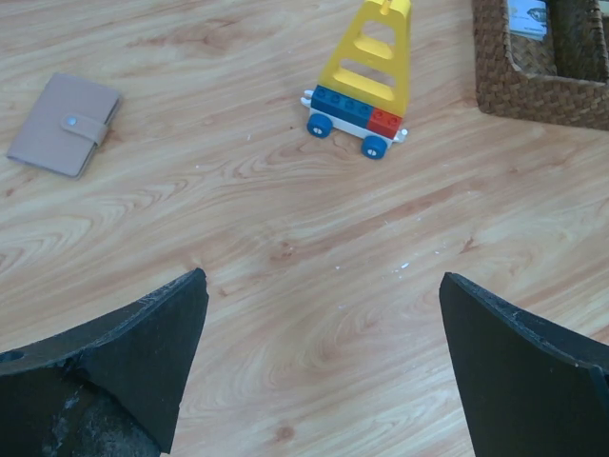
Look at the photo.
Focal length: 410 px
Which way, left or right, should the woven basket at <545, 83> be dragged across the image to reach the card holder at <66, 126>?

left

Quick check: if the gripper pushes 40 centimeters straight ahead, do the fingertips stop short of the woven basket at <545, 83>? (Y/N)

N

